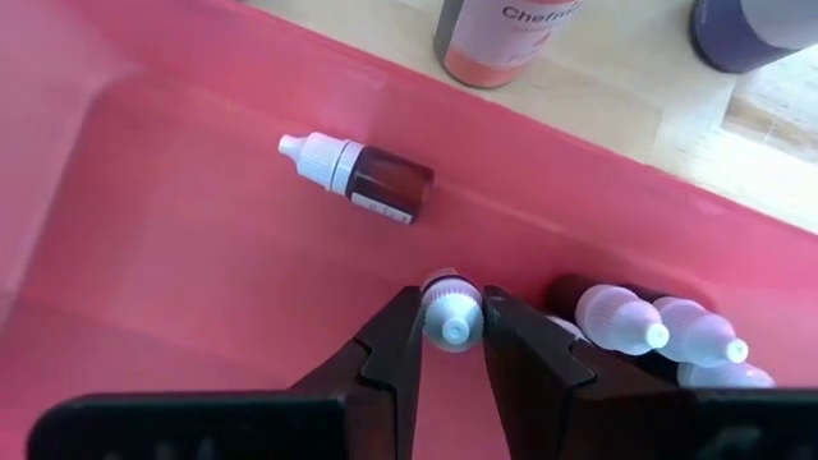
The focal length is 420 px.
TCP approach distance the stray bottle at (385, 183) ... 3 centimeters
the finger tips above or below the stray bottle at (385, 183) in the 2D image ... below
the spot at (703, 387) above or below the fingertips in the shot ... below
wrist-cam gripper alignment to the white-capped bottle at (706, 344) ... right 6 centimeters and down 1 centimeter
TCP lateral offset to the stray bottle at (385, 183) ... left 2 centimeters
